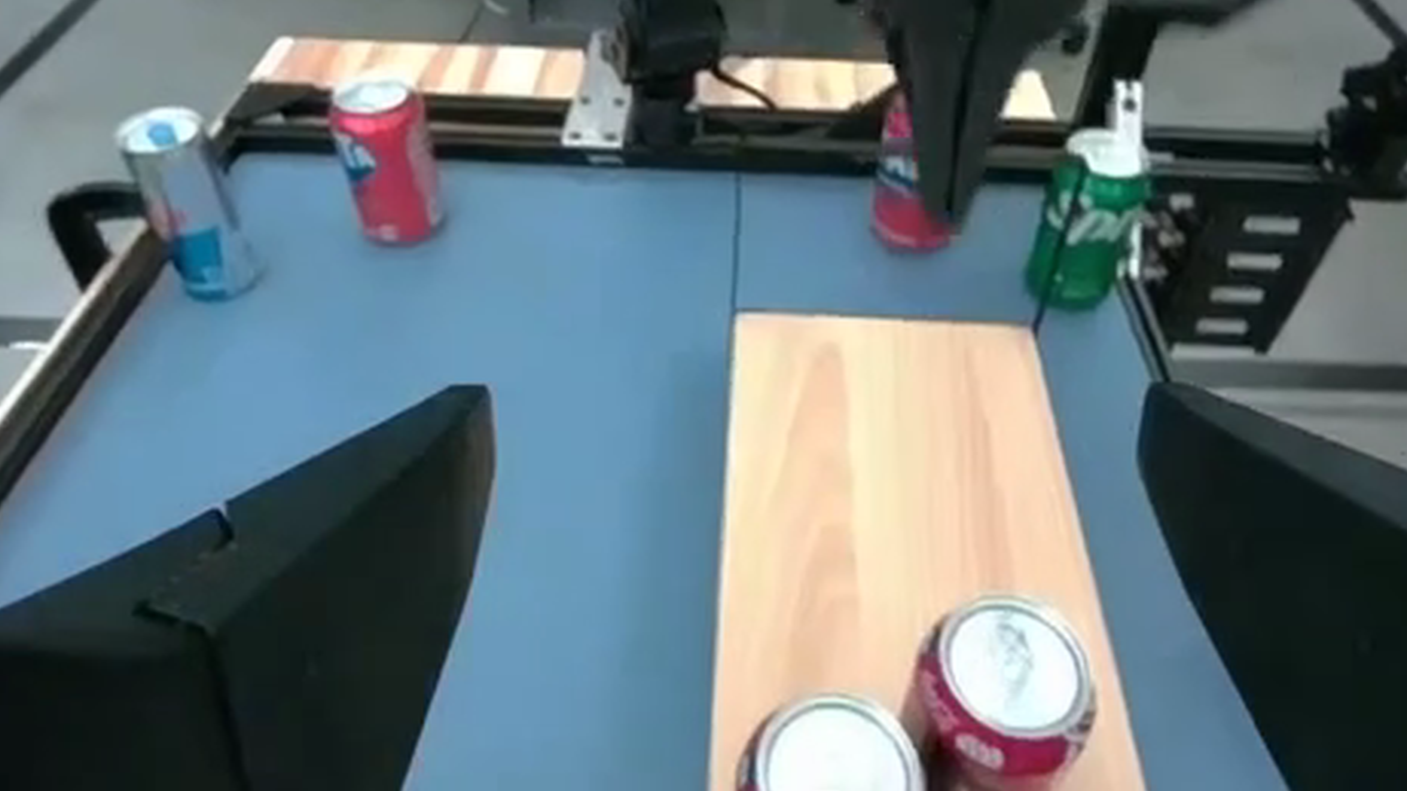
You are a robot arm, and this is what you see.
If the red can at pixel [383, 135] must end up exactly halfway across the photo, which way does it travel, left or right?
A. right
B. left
A
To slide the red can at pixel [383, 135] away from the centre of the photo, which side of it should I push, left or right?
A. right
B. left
A
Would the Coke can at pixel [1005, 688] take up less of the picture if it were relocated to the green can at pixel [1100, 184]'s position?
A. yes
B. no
A
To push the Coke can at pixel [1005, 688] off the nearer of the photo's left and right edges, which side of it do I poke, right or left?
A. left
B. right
A
